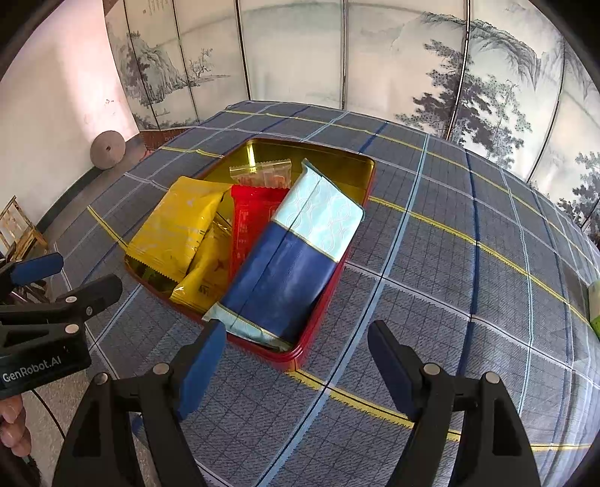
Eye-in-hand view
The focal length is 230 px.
<question>Compute the depth of the red tin at [304, 342] in camera coordinates. I need it in centimeters. Number only.</question>
<answer>12.7</answer>
<question>the red packet at [251, 221] vs the plaid tablecloth at [450, 285], which is further away</question>
<answer>plaid tablecloth</answer>
<question>What distance is the yellow packet at [176, 229] from the camera at? I need it in centimeters. Number only.</question>
<answer>16.1</answer>
<question>the blue packet at [285, 277] further from lens than the surface at [441, 223]
Write 1 for yes and 0 for no.</question>
<answer>0</answer>
<question>The surface at [249, 386] or the surface at [393, 133], which one's closer?</question>
<answer>surface at [249, 386]</answer>
<question>Could you estimate how far the surface at [132, 354] is from the camera? I need it in centimeters. Number only.</question>
<answer>16.1</answer>
